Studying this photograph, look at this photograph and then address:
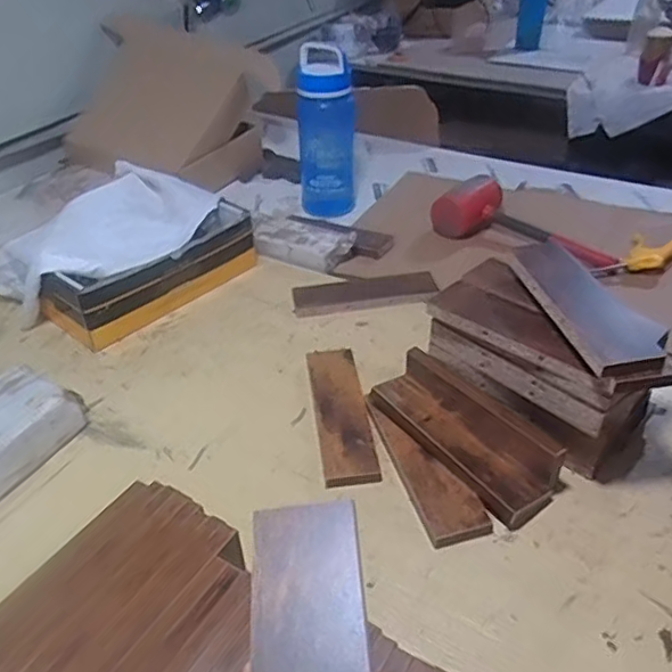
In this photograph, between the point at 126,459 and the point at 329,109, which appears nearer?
the point at 126,459

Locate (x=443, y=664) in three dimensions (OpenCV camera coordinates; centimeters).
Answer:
(9.0, 27.4, 53.3)

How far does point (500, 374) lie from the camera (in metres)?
0.690

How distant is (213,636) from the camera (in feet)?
1.614

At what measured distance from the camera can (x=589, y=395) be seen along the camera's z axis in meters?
0.611

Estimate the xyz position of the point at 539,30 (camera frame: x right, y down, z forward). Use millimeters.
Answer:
(669, -1005, 2158)

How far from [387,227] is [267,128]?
566 mm

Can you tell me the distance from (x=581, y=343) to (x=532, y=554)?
8.04 inches

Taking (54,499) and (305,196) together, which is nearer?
(54,499)

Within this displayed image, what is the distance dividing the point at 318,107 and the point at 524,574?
2.854 feet

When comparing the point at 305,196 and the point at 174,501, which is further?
the point at 305,196

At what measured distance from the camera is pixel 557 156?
2244 mm

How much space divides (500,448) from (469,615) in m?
0.183

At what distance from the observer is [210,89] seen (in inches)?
54.39

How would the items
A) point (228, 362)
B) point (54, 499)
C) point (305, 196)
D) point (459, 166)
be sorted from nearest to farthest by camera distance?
point (54, 499) < point (228, 362) < point (305, 196) < point (459, 166)

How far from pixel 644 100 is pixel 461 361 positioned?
140.1 cm

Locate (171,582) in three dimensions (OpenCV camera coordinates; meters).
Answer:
(-0.136, 0.204, 0.527)

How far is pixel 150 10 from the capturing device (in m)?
1.511

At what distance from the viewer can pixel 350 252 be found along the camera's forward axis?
3.582 feet

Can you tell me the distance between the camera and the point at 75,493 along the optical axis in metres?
0.692

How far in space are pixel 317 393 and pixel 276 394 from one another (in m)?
0.053

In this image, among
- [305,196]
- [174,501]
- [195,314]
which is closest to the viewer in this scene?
[174,501]

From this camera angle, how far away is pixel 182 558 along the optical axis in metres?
0.542
